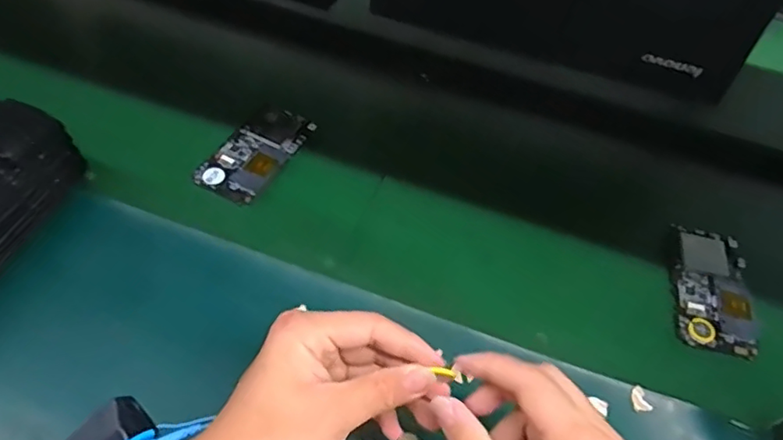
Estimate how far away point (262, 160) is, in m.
0.557
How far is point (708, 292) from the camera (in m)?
0.502
